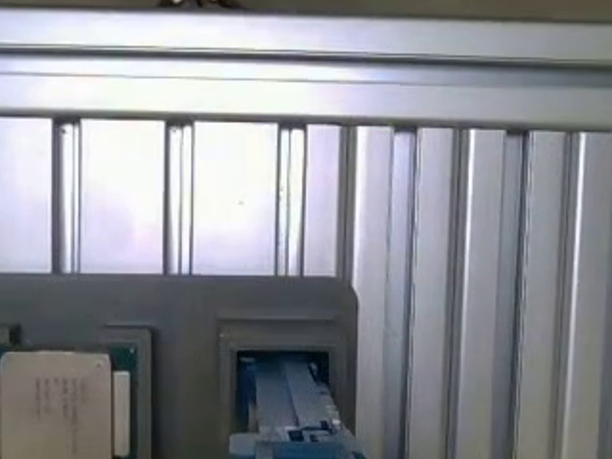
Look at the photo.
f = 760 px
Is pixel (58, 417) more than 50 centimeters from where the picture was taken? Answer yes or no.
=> no
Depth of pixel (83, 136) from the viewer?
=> The distance between the lens and pixel (83, 136) is 26.0 centimeters.
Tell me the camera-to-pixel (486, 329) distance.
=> Pixel (486, 329) is at a depth of 27.4 centimeters.
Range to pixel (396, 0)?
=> Along the camera's viewing axis, pixel (396, 0) is 110.8 centimeters out.
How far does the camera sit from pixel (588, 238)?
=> Pixel (588, 238) is at a depth of 27.9 centimeters.
